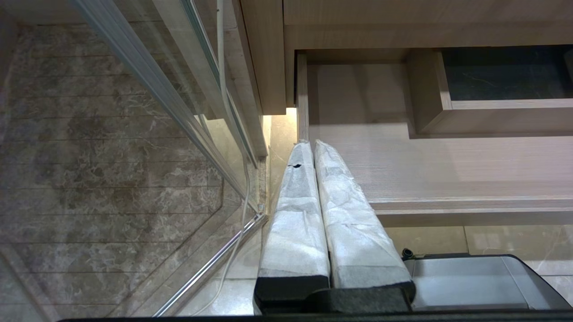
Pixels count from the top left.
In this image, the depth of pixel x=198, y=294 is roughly 78.9cm.
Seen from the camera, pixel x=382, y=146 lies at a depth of 64.1cm.
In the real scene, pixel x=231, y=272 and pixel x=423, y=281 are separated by 49.6cm, point to point.
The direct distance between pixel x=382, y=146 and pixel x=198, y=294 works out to 62.3cm.
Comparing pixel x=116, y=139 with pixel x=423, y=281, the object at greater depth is pixel x=116, y=139.
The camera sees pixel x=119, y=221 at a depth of 83.5cm.
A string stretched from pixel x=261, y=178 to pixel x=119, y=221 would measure 43.3cm.
